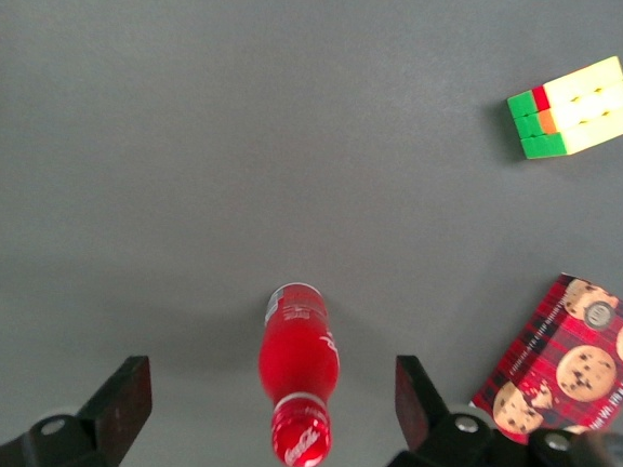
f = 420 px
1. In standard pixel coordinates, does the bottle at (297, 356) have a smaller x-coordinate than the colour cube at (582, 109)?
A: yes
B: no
A
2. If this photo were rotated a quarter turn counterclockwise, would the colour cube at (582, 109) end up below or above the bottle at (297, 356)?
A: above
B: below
A
